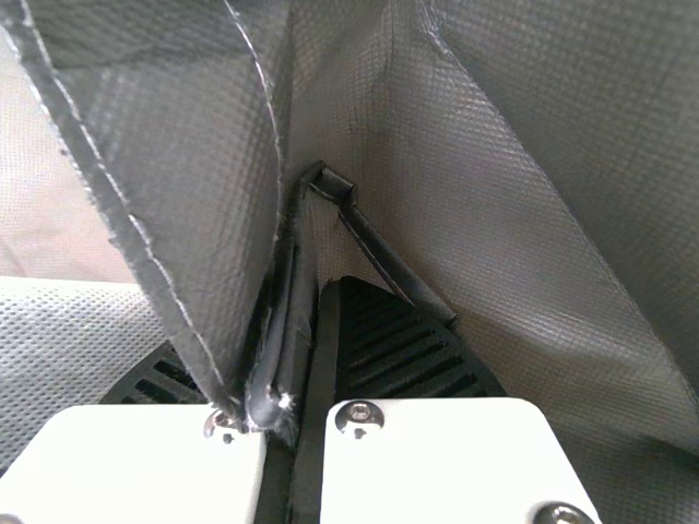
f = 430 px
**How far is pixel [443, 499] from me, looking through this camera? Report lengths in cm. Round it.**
Approx. 6 cm.

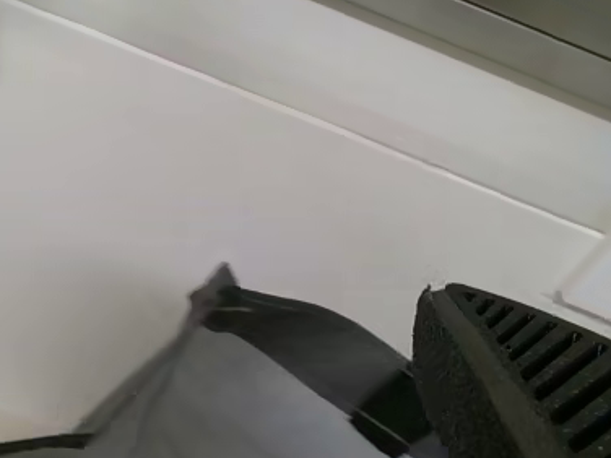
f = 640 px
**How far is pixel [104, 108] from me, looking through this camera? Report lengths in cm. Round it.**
Approx. 38 cm.

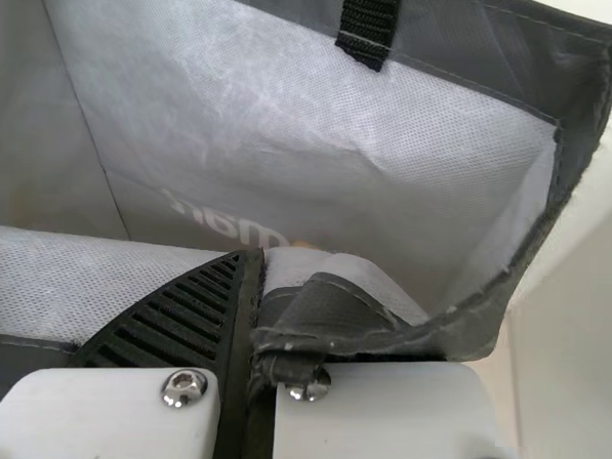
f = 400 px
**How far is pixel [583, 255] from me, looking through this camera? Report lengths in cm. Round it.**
Approx. 37 cm.

